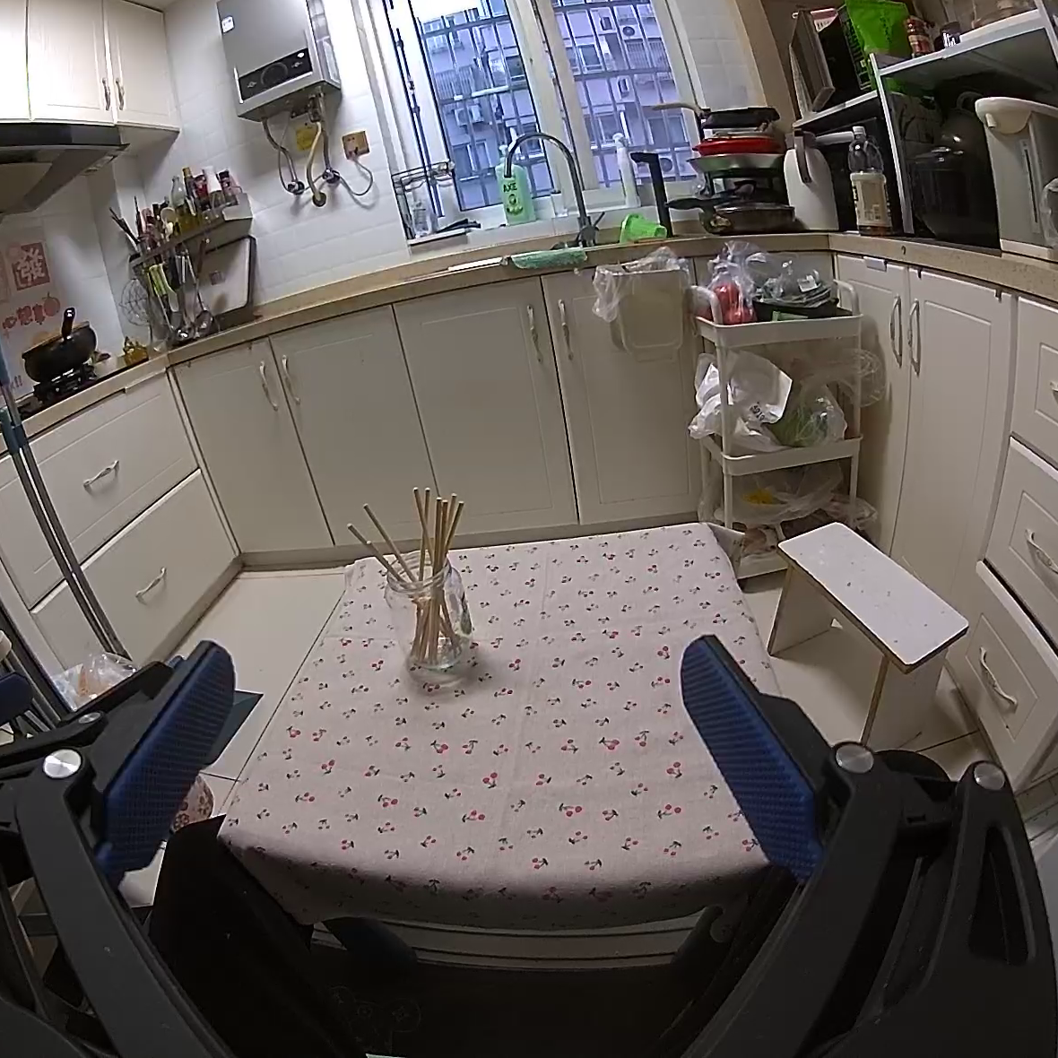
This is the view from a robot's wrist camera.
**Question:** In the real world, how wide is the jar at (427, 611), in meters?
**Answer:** 0.083m.

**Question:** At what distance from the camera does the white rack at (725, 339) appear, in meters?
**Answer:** 0.970m.

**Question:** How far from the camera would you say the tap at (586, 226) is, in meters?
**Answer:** 1.485m.

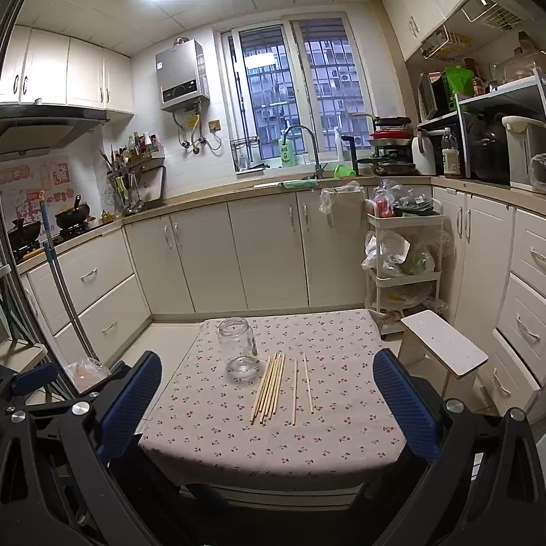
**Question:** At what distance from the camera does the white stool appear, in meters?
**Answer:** 0.731m.

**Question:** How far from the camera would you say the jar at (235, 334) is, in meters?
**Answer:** 0.557m.

